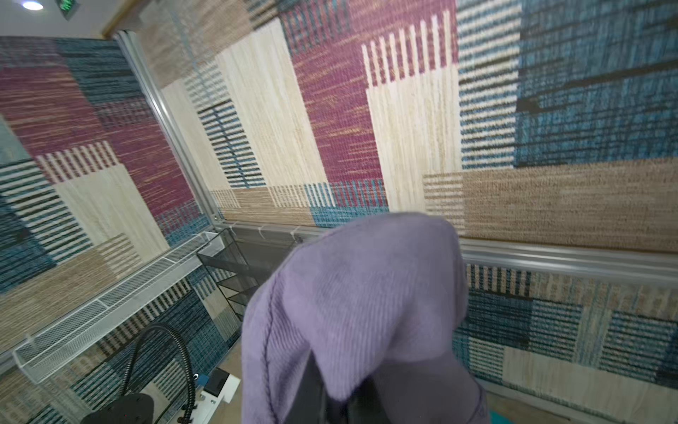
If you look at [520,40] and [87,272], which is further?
[87,272]

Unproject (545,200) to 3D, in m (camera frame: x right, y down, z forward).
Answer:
(0.325, -0.012, 0.368)

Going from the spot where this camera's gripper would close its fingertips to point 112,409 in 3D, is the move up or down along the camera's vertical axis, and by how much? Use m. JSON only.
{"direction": "down", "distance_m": 0.180}

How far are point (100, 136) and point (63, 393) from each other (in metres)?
0.584

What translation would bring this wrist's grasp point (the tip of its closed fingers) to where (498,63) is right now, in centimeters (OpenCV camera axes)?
(21.7, -23.2, 22.2)

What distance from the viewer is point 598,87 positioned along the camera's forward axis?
0.935 feet

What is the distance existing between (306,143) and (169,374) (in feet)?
2.621

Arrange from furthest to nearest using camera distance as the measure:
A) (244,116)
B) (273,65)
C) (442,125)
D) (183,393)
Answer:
1. (183,393)
2. (244,116)
3. (273,65)
4. (442,125)

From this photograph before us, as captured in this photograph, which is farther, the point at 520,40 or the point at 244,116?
the point at 244,116

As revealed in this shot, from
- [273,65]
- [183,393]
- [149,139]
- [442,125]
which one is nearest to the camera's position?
[442,125]

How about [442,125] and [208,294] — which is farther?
[208,294]

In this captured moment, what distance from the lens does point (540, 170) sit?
35.2 cm

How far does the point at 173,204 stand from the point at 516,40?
0.893 meters

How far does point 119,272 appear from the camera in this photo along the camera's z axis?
0.649 m

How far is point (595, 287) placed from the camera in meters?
0.394

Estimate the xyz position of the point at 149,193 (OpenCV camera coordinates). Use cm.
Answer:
(-54.9, -4.4, 70.4)

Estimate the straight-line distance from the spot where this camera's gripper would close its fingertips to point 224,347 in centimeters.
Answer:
101.3

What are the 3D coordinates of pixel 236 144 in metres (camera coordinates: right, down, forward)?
(-0.263, -0.160, 0.636)

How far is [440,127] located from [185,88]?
0.642 metres

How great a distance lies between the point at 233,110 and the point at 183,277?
0.535 m

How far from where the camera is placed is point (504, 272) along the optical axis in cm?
46.1

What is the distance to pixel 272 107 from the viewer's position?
1.710 ft

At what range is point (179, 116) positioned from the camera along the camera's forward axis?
0.700 meters

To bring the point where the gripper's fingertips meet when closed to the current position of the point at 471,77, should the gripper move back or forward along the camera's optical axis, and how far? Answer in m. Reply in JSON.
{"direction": "forward", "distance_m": 0.242}

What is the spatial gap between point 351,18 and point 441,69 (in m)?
0.157

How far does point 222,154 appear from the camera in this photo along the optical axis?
683 mm

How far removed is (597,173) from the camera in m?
0.323
